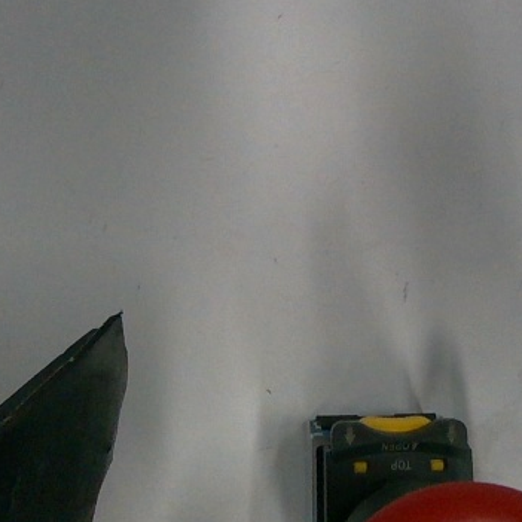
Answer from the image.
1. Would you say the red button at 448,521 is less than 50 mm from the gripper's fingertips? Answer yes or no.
yes
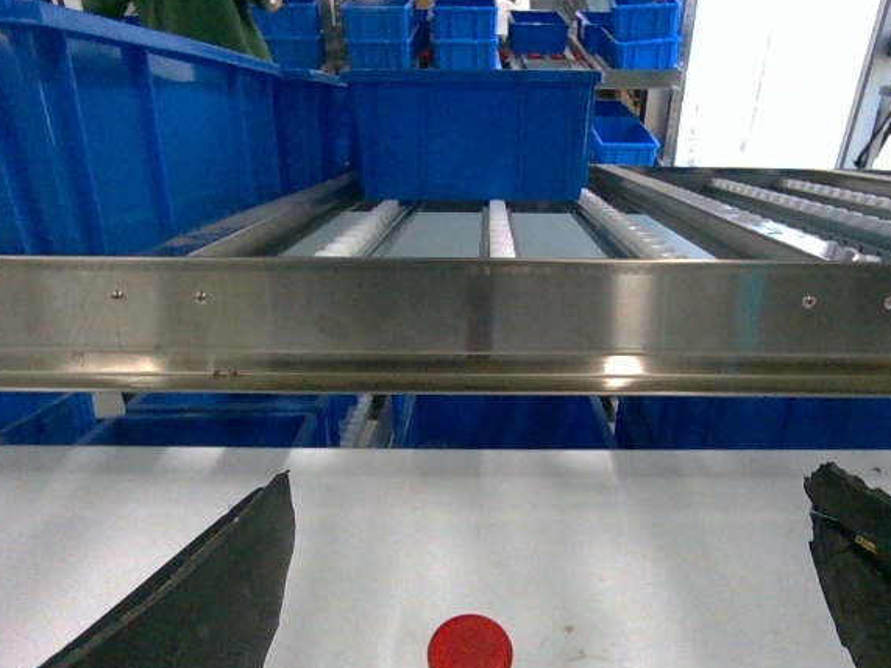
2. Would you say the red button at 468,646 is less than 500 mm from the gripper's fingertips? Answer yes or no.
yes
